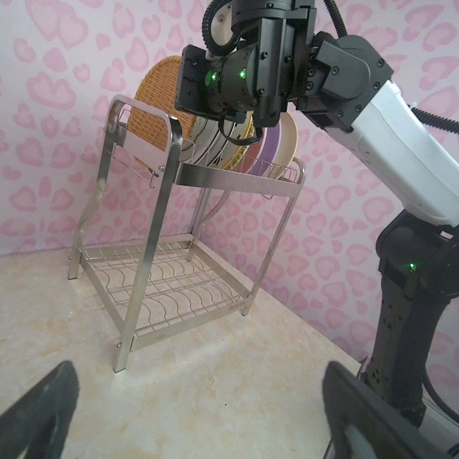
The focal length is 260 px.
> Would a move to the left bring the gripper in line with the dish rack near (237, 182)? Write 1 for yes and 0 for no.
0
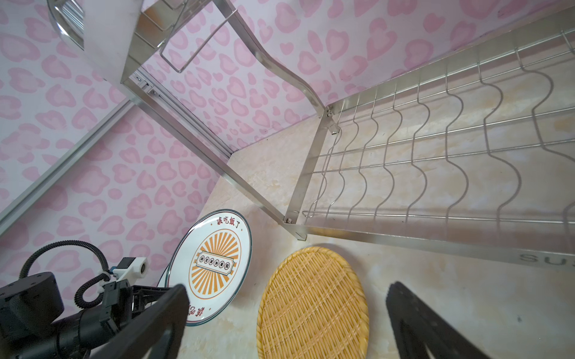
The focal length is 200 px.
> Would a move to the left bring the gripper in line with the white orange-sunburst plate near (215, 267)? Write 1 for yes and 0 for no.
1
